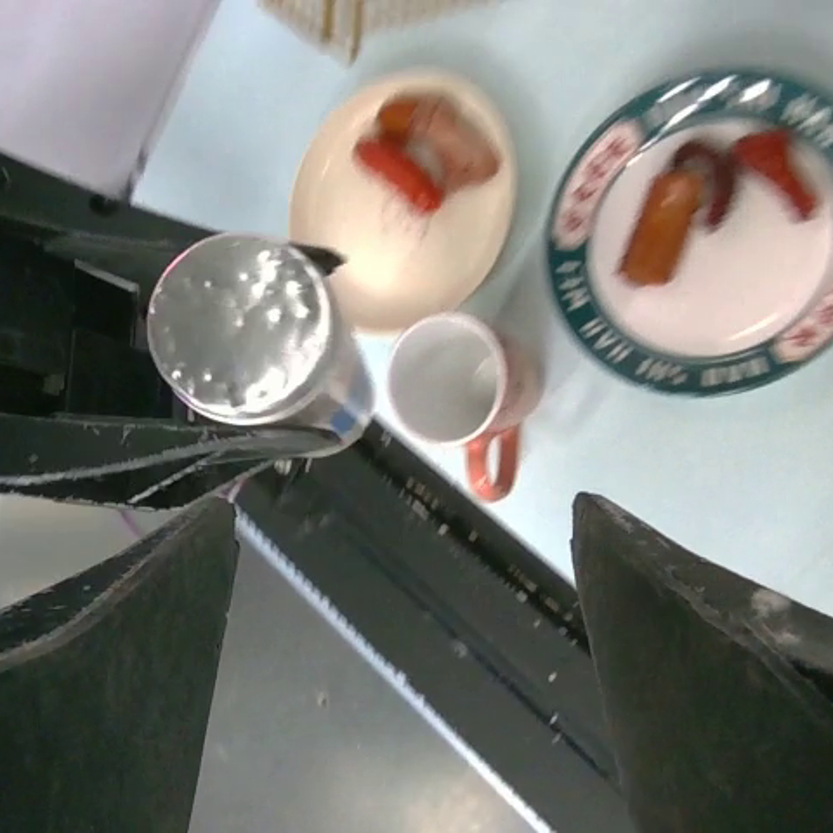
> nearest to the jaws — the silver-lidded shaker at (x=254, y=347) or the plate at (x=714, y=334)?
silver-lidded shaker
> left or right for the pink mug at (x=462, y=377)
right
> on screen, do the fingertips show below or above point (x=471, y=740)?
above
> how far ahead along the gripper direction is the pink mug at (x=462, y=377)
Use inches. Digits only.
9.9
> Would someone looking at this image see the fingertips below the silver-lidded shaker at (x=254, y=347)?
yes
